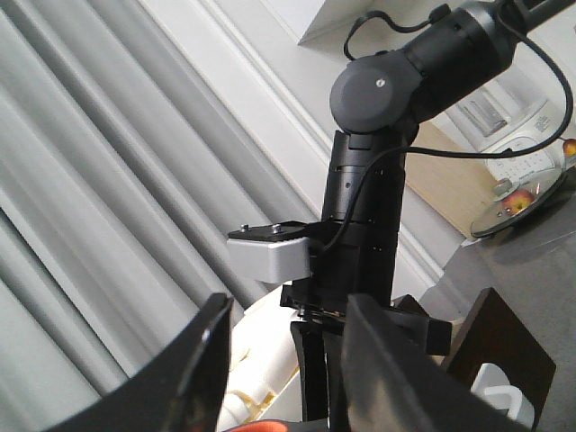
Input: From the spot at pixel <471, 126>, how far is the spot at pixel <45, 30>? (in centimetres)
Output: 120.7 centimetres
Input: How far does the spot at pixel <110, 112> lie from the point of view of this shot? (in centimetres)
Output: The camera is 97.1 centimetres from the spot at pixel <110, 112>.
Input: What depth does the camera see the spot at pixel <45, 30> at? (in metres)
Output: That's 1.000 metres.
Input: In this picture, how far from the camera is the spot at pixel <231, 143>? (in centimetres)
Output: 112.8 centimetres from the camera.
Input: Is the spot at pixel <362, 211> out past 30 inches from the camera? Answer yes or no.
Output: no
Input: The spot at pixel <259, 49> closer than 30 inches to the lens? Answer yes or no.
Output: no
